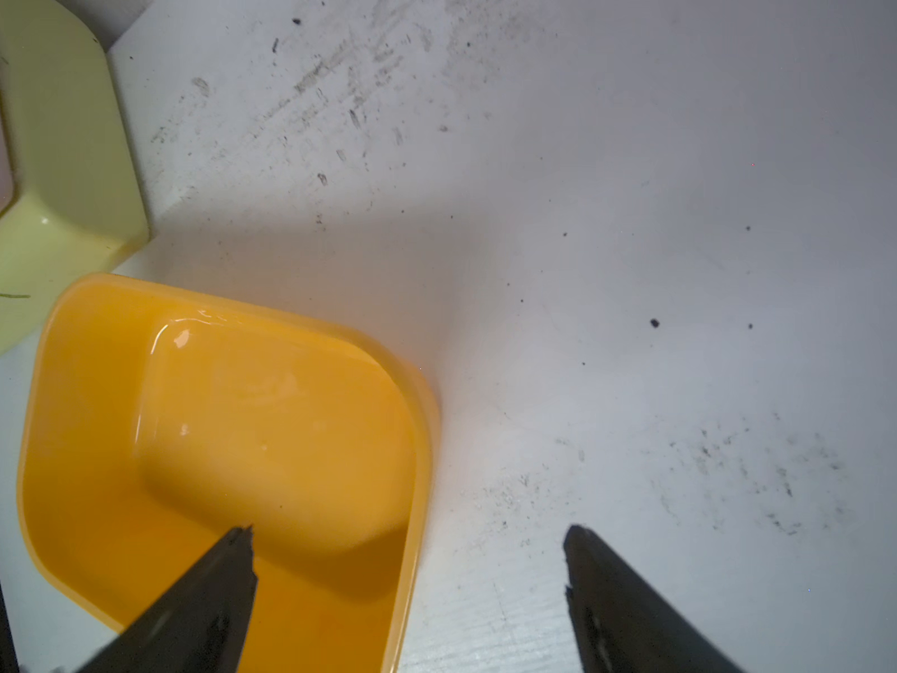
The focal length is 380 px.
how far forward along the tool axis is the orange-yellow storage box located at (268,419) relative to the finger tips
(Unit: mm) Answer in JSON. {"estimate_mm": 128}
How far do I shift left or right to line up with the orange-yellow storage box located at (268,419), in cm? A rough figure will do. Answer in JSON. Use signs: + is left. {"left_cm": 9}
